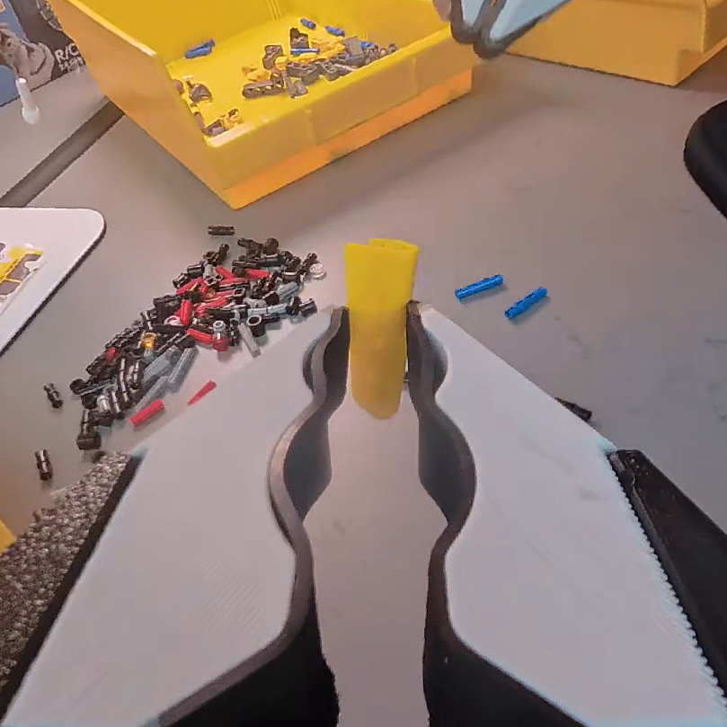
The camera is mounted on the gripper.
Between the spot at (355, 449) and the spot at (66, 711), the one closer to the camera is the spot at (66, 711).
In this image, the depth of the spot at (499, 552) is roughly eight centimetres.
Measured from the camera, the spot at (572, 158) is forty-two centimetres away.
